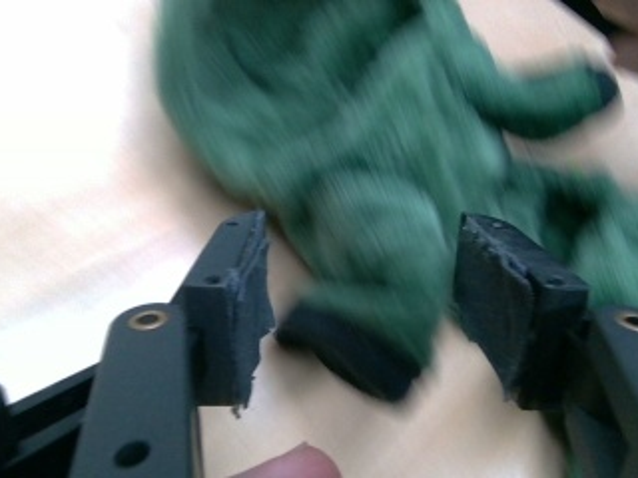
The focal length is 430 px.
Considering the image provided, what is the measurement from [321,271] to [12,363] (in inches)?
3.78

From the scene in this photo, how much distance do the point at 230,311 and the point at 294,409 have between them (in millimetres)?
72

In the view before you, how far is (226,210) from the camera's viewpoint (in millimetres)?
169

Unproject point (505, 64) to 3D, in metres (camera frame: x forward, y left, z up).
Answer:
(0.342, -0.148, 0.139)

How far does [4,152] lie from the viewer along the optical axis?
15.1 cm

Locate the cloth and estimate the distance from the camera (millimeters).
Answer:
(365, 337), 130 millimeters

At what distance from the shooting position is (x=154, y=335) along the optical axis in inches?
2.65

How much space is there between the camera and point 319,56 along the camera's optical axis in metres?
0.202

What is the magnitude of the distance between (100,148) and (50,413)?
12.5cm

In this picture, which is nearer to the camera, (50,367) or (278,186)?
(50,367)

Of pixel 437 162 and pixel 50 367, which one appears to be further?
pixel 437 162

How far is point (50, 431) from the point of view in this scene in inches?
2.51

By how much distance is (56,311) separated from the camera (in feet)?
0.419

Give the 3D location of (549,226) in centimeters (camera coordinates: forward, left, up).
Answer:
(23.2, -12.4, 0.7)

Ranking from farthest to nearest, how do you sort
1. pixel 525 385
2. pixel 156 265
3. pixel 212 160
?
pixel 212 160 → pixel 156 265 → pixel 525 385

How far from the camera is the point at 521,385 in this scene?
0.079m

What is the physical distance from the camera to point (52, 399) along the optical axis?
0.067m

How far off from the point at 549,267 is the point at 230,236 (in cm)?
6.3
